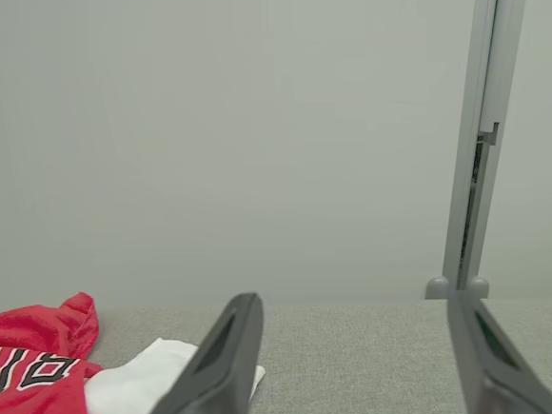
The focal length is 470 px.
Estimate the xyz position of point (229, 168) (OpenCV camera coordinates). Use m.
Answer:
(-0.066, -0.054, 0.734)

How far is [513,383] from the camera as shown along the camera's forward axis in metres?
0.069

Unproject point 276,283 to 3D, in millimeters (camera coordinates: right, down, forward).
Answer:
(1, 130, 791)

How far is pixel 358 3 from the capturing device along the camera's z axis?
0.649 metres

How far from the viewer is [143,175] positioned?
2.443ft

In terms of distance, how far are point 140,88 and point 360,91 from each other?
305 mm

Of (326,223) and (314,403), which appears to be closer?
(314,403)

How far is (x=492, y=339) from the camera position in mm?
81

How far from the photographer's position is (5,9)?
680mm

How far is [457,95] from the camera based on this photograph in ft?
2.216

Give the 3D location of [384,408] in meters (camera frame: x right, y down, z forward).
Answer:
(0.069, 0.132, 0.289)

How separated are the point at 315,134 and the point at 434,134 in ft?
0.591

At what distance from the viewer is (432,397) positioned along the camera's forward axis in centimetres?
29.5

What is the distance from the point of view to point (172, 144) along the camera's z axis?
72.7 cm

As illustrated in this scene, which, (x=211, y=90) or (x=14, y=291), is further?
(x=14, y=291)

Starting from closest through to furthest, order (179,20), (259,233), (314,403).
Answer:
(314,403), (179,20), (259,233)

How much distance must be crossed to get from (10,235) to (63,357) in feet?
1.752

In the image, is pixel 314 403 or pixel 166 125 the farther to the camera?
pixel 166 125

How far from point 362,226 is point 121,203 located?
36.8 centimetres

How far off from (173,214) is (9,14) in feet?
1.082

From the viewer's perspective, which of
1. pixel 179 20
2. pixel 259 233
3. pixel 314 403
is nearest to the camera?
pixel 314 403

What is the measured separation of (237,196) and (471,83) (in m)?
0.391

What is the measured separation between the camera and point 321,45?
0.670 m
